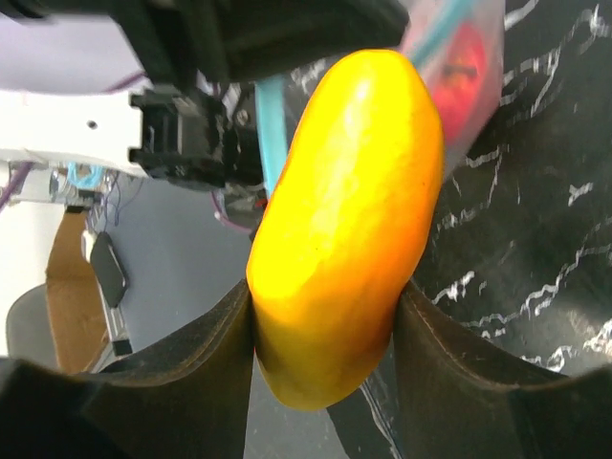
The surface at (28, 69) — depth? Answer in a sentence. -> It's roughly 0.577 m from the lens.
how far between the surface at (351, 243) and the surface at (28, 69)
Answer in a sentence. -> They're about 0.643 m apart.
Compute the depth of the surface at (213, 76) in camera coordinates. Tell me briefly. -> Roughly 0.166 m from the viewpoint.
Figure out the depth difference between the surface at (10, 285) and the closer surface at (351, 243)
Tell me briefly. -> 1.936 m farther.
If I'm looking through this camera, how far away is the surface at (579, 128)? Tell me briefly. -> About 0.247 m.
